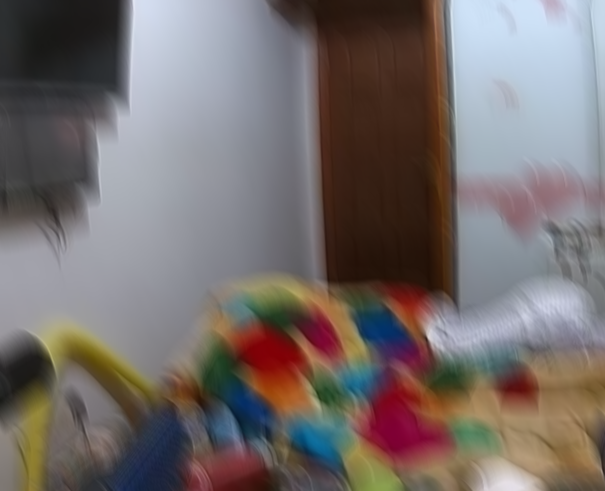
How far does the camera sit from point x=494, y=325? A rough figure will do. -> About 4ft.
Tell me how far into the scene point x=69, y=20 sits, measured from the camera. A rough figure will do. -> Point x=69, y=20 sits about 4ft away.
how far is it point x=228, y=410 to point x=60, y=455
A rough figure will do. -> The distance is about 3ft.
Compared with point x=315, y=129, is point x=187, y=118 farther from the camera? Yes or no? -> No.
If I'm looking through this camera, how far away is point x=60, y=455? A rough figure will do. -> I'd say 5ft.
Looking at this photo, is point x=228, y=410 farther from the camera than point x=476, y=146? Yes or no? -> No.
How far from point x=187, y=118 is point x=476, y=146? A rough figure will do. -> They're about 4ft apart.
